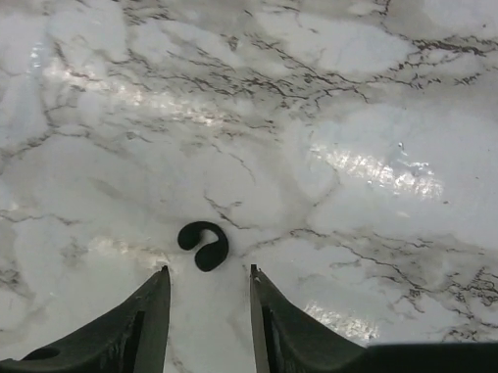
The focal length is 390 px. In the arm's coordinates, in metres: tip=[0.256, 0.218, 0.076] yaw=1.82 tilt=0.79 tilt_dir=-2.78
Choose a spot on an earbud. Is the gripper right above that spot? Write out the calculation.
Earbud: pixel (213, 254)
Where the gripper would land: (225, 258)
Offset right in the image ≈ -0.006 m
Offset up in the image ≈ 0.002 m
Image right, in the arm's axes = (cos(yaw), sin(yaw)) = (cos(1.82), sin(1.82)) = (-0.247, 0.969)
Image up, in the arm's axes = (-sin(yaw), cos(yaw)) = (-0.969, -0.247)
Move = offset right * image right + offset up * image up = -0.006 * (-0.247, 0.969) + 0.002 * (-0.969, -0.247) = (0.000, -0.006) m
Target = tip + move = (0.256, 0.218) + (0.000, -0.006) = (0.256, 0.212) m
Length of the move = sqrt(0.000^2 + (-0.006)^2) = 0.006 m
Lined up (within 0.02 m)? 0.006 < 0.02, so yes
